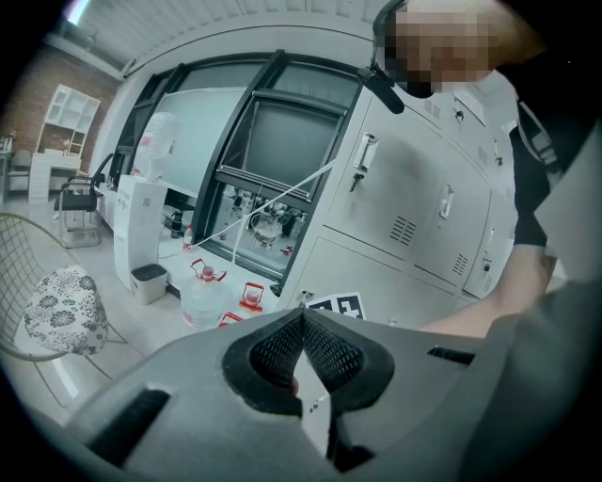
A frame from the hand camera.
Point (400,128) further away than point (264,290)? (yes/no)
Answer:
no
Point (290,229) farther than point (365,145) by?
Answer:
1231 millimetres
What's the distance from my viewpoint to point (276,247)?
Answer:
1582 millimetres
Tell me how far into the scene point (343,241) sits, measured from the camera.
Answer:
347 millimetres
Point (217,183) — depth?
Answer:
1120 millimetres
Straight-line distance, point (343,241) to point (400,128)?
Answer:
366 millimetres
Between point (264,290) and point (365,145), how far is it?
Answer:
1003 millimetres
